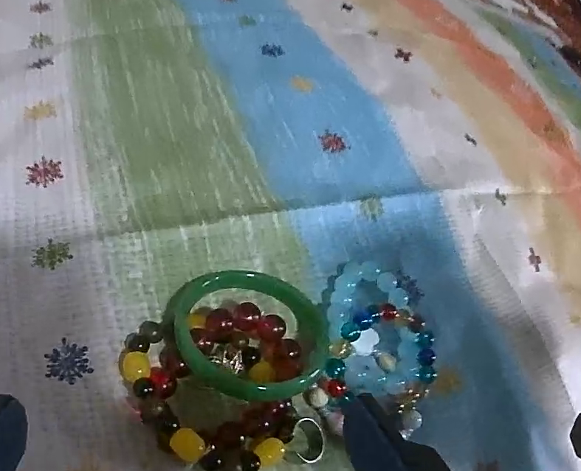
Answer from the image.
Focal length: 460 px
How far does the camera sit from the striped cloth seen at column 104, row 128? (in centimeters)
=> ~26.8cm
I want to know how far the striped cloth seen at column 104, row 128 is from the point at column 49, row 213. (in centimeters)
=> ~7.5cm
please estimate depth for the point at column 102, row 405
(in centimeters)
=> ~17.4cm
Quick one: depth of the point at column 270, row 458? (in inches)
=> ~7.2in
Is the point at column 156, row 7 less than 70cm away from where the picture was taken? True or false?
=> true
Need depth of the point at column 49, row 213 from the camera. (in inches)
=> ~8.7in
